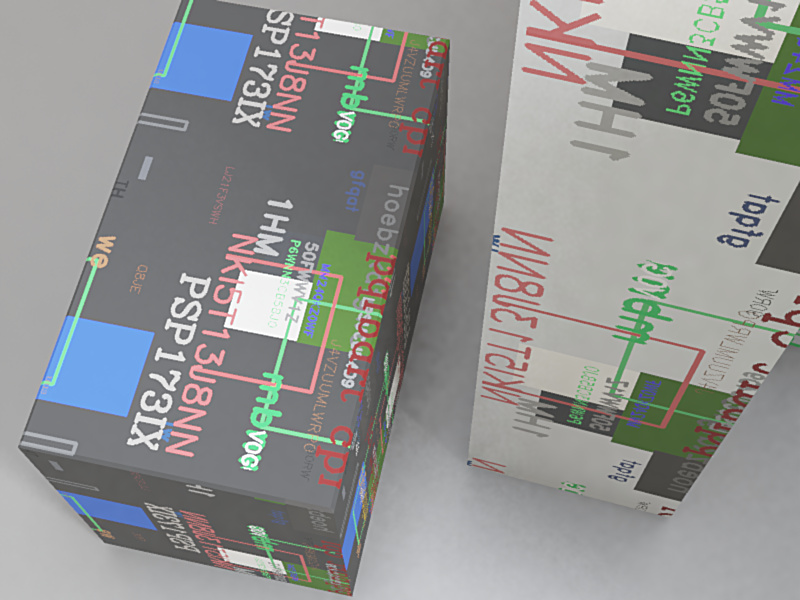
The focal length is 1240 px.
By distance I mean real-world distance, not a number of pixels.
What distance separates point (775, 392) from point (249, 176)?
0.15 meters

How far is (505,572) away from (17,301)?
0.15 meters

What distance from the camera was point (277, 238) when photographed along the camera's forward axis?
0.870ft

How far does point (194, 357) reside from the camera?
0.25 meters

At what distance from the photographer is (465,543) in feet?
1.03

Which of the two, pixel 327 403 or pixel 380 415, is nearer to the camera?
pixel 327 403

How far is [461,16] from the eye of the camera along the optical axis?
38.6 centimetres

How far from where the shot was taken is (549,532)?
0.32 m

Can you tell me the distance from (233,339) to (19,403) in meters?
0.10

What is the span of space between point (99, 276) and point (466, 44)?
0.537 feet

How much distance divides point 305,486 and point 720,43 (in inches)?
5.00

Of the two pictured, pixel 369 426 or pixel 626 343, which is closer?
pixel 626 343

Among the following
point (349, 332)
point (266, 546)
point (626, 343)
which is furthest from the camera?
point (266, 546)

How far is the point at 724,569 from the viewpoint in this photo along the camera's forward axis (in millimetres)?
311

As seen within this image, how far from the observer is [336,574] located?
289mm

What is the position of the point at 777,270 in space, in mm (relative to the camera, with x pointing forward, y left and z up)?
(194, -59, 5)

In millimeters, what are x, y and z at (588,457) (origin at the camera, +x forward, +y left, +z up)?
(293, -45, -37)

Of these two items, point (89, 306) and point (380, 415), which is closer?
point (89, 306)

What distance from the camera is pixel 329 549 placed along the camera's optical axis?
0.878 ft

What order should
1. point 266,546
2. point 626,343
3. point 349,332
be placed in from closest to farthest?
point 626,343 → point 349,332 → point 266,546

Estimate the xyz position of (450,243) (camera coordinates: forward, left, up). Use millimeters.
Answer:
(352, -14, 16)

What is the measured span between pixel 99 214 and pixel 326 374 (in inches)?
5.27

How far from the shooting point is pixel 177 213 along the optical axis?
268 mm
